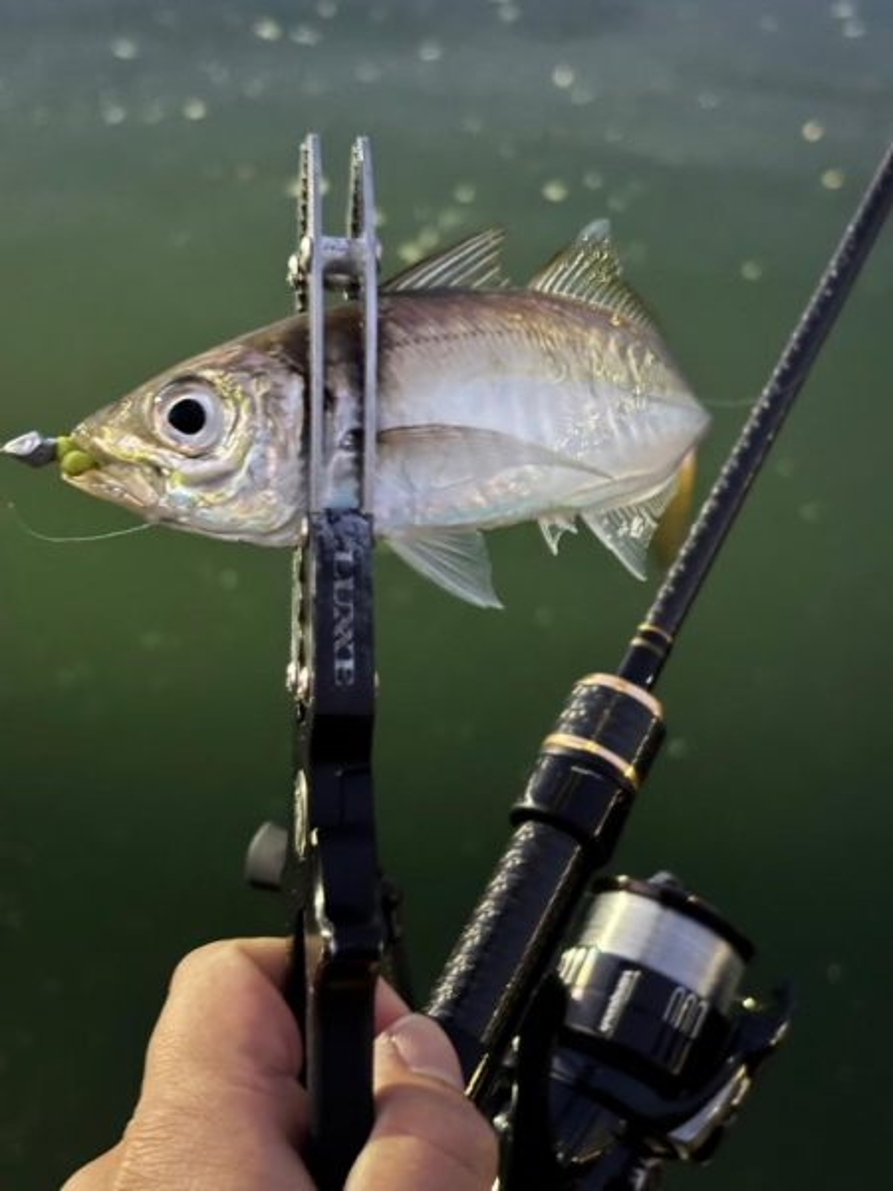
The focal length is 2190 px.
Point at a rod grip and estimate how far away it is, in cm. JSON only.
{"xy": [544, 866], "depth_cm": 57.3}
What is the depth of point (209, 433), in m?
0.383
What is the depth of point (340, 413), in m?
0.385
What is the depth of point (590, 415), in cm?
41.1
